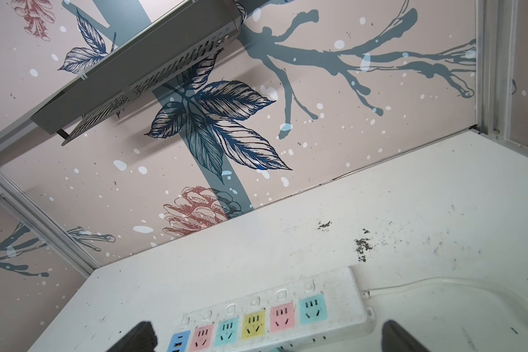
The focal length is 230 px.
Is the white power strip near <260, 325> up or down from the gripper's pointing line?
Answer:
In the gripper's frame, the vertical direction toward the white power strip near <260, 325> is down.
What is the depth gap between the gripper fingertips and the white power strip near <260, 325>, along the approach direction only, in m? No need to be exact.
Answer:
The white power strip near <260, 325> is 0.14 m ahead.
